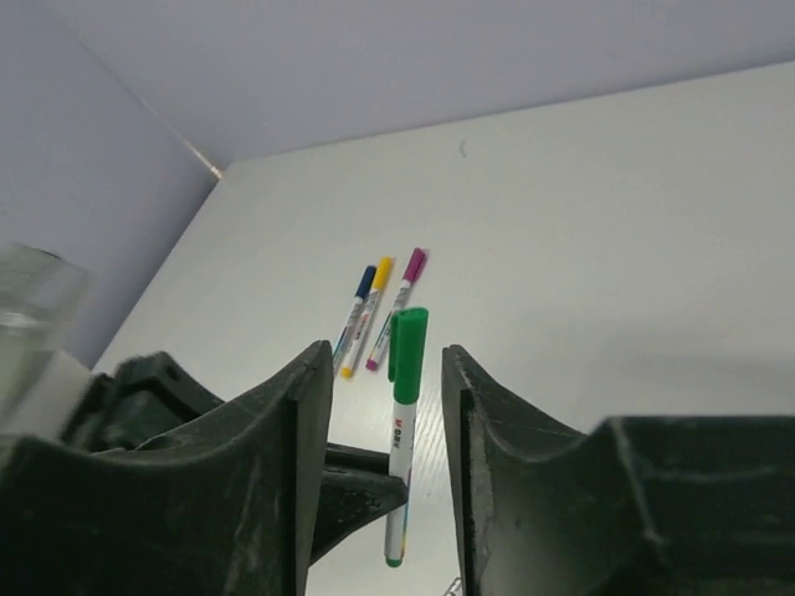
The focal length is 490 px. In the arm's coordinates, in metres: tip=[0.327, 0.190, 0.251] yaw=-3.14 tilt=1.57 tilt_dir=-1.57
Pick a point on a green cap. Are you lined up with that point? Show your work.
Green cap: at (410, 323)
Going straight down, the gripper lands at: (567, 530)
Offset right in the picture ≈ -0.009 m
Offset up in the picture ≈ 0.029 m
Picture right, in the arm's axes = (cos(yaw), sin(yaw)) = (cos(-3.14), sin(-3.14)) = (-1.000, -0.002)
Picture up, in the arm's axes = (-sin(yaw), cos(yaw)) = (0.002, -1.000)
Move = offset right × picture right + offset up × picture up = -0.009 × (-1.000, -0.002) + 0.029 × (0.002, -1.000) = (0.009, -0.029) m
Target = tip + move = (0.327, 0.190) + (0.009, -0.029) = (0.336, 0.161) m
Distance to move = √(0.009² + (-0.029)²) = 0.030 m
Lined up (within 0.02 m)? 0.030 ≥ 0.02, so no
